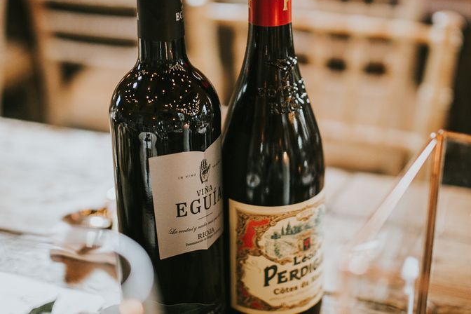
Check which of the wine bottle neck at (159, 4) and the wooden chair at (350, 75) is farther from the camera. the wooden chair
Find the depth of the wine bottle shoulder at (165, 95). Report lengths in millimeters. 686 mm
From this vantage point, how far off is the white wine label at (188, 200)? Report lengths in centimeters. 68.6 cm
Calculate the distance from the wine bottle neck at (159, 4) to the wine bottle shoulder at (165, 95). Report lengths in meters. 0.066 m
